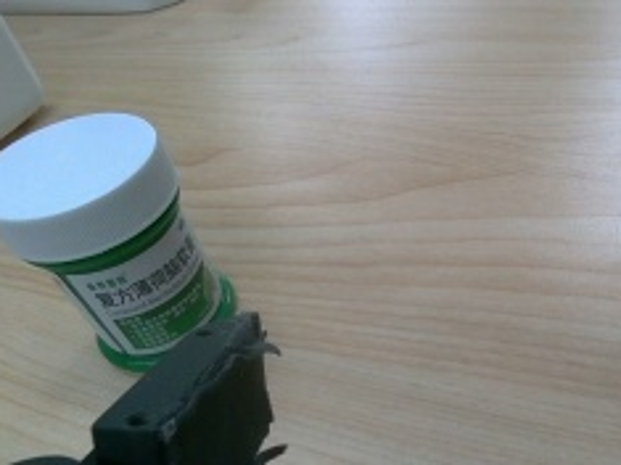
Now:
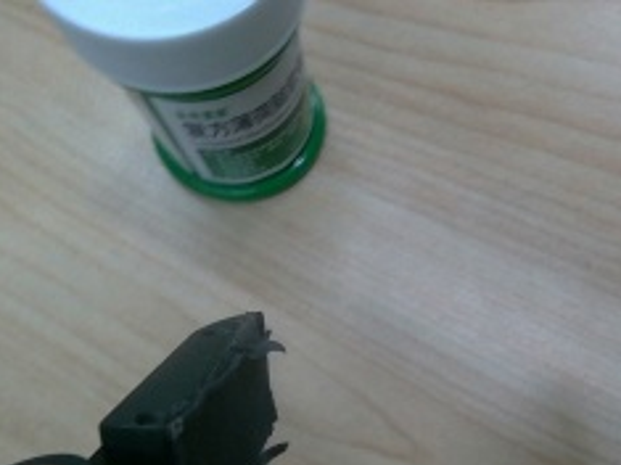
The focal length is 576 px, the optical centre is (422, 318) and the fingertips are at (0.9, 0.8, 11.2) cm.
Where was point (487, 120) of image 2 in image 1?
[367, 274]
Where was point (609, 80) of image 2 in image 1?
[463, 228]
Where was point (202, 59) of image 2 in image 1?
[98, 222]
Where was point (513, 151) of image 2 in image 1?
[390, 291]
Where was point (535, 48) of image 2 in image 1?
[402, 222]
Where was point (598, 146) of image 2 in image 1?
[461, 273]
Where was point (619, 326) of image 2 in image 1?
[503, 402]
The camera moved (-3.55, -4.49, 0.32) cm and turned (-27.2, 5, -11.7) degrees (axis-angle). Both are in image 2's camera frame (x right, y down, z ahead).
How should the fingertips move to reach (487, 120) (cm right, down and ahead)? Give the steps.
Same point in image 1: (367, 274)
Lens distortion: small
Without the rotation = (367, 274) rotated by (27.2, -5, 11.7) degrees = (345, -56)
Parallax in y = -56 - 120 = -176 px
Pixels from centre = -56 - 318 = -374 px
Depth = (focal length × move down - pixels from centre × move ahead) / parallax = (576 × (-4.49) - (-374) × 0.32) / (-176) = (-2586.24 - (-119.68)) / (-176) = -2466.56 / (-176) = 14.0 cm
Right of the camera = (x - centre x) × depth / focal length = (487 - 422) × 14.0 / 576 = 1.6 cm
Down from the camera = (y - centre y) × depth / focal length = (120 - 318) × 14.0 / 576 = -4.8 cm
Offset = (right, down, depth) - fingertips = (1.6, -4.8, 14.0) - (0.9, 0.8, 11.2) = (0.7, -5.6, 2.8) cm
Is that point where the fingertips would close? no
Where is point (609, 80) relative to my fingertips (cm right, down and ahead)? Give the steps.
Same point in image 1: (463, 228)
Lens distortion: small
Without the rotation = (463, 228) rotated by (27.2, -5, 11.7) degrees = (469, -90)
Parallax in y = -90 - 80 = -170 px
Pixels from centre = -90 - 318 = -408 px
Depth = (focal length × move down - pixels from centre × move ahead) / parallax = (576 × (-4.49) - (-408) × 0.32) / (-170) = (-2586.24 - (-130.56)) / (-170) = -2455.68 / (-170) = 14.4 cm
Right of the camera = (x - centre x) × depth / focal length = (609 - 422) × 14.4 / 576 = 4.7 cm
Down from the camera = (y - centre y) × depth / focal length = (80 - 318) × 14.4 / 576 = -6.0 cm
Offset = (right, down, depth) - fingertips = (4.7, -6.0, 14.4) - (0.9, 0.8, 11.2) = (3.8, -6.8, 3.2) cm
Is that point where the fingertips would close? no
